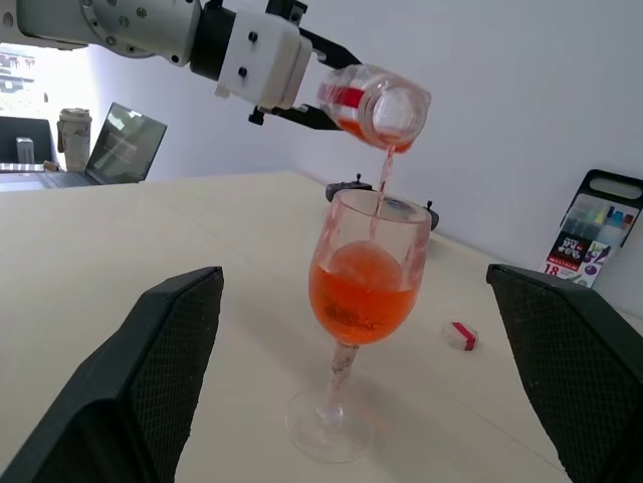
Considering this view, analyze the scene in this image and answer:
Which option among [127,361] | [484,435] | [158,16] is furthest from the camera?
[484,435]

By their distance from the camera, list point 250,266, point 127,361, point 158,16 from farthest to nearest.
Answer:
point 250,266
point 158,16
point 127,361

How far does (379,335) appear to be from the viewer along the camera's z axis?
0.748 feet

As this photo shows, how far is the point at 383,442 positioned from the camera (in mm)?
285

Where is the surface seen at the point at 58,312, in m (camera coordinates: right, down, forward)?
(-0.233, 0.065, 0.355)

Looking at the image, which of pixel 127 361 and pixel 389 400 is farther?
pixel 389 400

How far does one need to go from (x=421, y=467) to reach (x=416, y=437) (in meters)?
0.03

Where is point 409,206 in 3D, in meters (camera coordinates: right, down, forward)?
(0.056, -0.020, 0.239)

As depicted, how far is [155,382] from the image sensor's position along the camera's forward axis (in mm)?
65

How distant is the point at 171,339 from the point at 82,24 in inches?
10.31

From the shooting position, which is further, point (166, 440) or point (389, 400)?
point (389, 400)

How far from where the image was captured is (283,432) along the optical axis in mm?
279

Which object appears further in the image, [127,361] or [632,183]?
[632,183]

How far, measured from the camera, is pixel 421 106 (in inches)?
9.04

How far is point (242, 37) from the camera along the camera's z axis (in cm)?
22.8

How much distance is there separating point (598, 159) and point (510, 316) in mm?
601

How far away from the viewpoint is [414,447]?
286mm

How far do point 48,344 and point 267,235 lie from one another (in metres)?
0.33

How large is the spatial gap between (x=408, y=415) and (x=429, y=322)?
152 mm

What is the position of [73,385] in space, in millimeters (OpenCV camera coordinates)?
(-36, 22, 59)

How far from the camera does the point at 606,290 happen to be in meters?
0.57

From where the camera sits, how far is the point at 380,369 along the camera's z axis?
0.36 m
